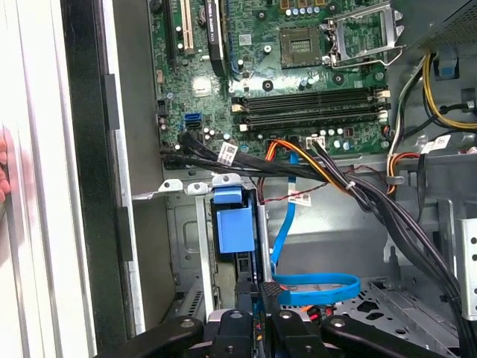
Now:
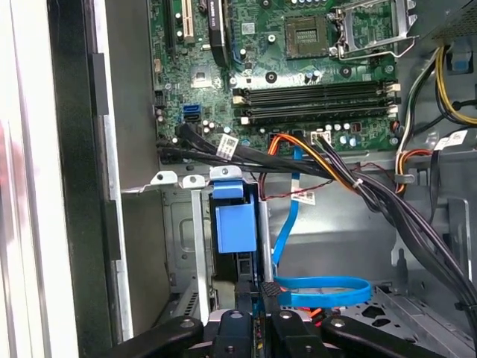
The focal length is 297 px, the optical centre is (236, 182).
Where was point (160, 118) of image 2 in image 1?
[163, 127]
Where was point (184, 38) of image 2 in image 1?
[184, 50]
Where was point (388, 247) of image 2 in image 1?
[381, 245]
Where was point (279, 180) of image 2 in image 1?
[277, 183]
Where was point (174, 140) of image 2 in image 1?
[177, 147]
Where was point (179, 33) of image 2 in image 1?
[179, 46]
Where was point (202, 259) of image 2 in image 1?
[206, 260]
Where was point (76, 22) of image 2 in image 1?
[89, 47]
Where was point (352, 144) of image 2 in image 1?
[346, 148]
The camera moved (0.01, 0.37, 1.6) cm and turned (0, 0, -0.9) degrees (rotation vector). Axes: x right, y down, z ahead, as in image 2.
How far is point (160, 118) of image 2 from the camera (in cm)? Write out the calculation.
In image 1: (163, 127)
Lens distortion: small
Corrected for the turn = (163, 127) rotated by (0, 0, 0.9) degrees = (164, 126)
Parallax in y = 126 − 118 = 8 px, too small to triangulate
Depth by eye ≈ 29.2 cm
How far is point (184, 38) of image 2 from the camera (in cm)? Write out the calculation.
In image 1: (184, 50)
Lens distortion: small
Corrected for the turn = (184, 50) rotated by (0, 0, 0.9) degrees = (186, 49)
Parallax in y = 49 − 38 = 11 px
Pixels from centre = 49 − 182 = -133 px
Depth = (focal length × move down − pixels from centre × move ahead) ÷ parallax = (297 × 0.37 − (-133) × 1.6) ÷ 11 = (109.89 − (-212.8)) ÷ 11 = 322.69 ÷ 11 = 29.3 cm
